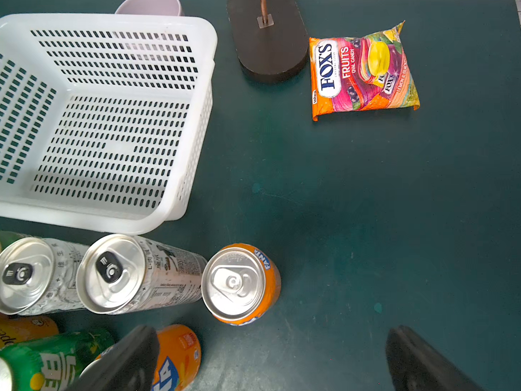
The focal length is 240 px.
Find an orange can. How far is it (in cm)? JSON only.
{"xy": [242, 279], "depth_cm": 20.6}
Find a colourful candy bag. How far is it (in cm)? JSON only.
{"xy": [361, 79], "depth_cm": 35.4}
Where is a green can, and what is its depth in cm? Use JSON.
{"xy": [14, 381], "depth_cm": 19.8}
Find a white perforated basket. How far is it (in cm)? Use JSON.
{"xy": [61, 134], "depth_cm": 41.2}
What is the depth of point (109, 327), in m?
0.315
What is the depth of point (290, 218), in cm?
33.5
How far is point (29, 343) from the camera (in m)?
0.226
